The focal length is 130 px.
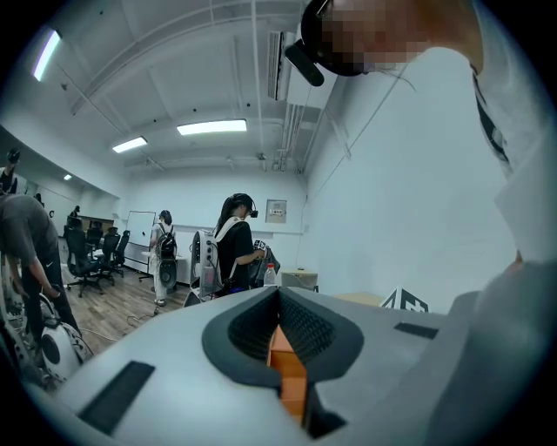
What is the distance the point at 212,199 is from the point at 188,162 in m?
1.26

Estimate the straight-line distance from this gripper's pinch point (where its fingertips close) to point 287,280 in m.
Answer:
1.64

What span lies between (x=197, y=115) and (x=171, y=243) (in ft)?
8.00

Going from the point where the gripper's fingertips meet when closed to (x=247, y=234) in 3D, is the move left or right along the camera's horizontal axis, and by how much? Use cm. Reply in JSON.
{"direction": "left", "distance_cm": 21.4}

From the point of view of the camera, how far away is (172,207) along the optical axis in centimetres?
284.0

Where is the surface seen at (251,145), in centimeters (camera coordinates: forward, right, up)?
(268.8, -59.8, 172.3)

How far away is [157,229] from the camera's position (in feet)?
5.41

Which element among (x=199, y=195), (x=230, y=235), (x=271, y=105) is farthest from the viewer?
(x=199, y=195)

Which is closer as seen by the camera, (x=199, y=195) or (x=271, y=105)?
(x=271, y=105)

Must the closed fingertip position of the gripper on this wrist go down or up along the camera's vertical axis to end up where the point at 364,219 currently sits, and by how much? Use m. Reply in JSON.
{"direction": "up", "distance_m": 0.075}

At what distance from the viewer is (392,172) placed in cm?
70.5

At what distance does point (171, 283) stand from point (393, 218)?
290.8 centimetres

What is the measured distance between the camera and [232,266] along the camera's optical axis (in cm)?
84.3

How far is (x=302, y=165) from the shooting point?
9.574 ft

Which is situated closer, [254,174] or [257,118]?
[257,118]

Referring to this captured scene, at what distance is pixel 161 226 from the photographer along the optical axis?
1.69 meters

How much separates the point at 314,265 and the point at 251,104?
3042mm

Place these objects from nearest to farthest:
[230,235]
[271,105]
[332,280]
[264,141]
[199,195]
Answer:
[230,235] → [332,280] → [271,105] → [264,141] → [199,195]

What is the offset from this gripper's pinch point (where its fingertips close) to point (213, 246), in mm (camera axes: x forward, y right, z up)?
(665, -411, -96)

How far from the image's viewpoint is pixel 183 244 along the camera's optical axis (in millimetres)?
2798

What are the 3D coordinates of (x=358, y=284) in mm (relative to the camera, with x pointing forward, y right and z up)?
(1008, 719, -555)

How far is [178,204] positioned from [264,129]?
268.5cm

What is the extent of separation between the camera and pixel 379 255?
0.81 meters

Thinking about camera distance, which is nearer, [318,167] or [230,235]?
[230,235]

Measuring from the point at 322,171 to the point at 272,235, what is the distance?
5.465ft

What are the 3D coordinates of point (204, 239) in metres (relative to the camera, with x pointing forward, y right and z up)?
(0.745, -0.453, -0.108)

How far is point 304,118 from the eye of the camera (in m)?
1.90
